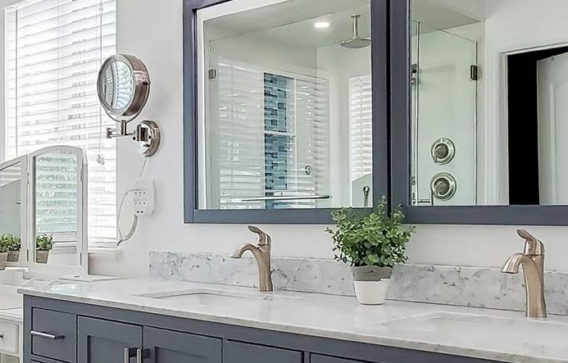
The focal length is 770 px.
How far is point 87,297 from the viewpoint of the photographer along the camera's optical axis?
2227 mm

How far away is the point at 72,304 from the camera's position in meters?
2.31

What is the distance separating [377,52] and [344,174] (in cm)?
37

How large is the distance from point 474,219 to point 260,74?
909 millimetres

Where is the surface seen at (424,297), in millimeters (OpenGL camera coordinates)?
(383, -322, -2176)

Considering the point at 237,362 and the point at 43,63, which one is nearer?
the point at 237,362

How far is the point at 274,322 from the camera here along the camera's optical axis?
179 cm

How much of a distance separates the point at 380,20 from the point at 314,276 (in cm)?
79

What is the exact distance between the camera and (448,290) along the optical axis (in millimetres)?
2131

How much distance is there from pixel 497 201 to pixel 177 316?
0.88 meters

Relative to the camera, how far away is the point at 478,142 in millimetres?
2126

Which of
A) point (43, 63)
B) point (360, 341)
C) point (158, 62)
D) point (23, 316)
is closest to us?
point (360, 341)

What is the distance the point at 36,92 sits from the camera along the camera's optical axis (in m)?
3.59

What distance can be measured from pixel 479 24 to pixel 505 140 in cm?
32

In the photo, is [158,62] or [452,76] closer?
[452,76]

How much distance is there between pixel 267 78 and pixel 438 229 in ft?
2.60

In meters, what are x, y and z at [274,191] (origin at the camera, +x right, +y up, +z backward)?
(-0.03, -0.03, -2.58)

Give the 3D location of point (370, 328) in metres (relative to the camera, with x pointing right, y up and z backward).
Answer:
(0.18, -0.32, -1.69)

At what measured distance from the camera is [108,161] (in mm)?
3216

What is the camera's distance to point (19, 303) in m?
3.03

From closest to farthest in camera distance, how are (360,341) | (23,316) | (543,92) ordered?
(360,341) → (543,92) → (23,316)

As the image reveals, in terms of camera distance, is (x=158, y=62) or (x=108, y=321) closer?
(x=108, y=321)

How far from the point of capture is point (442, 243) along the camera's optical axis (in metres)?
2.20
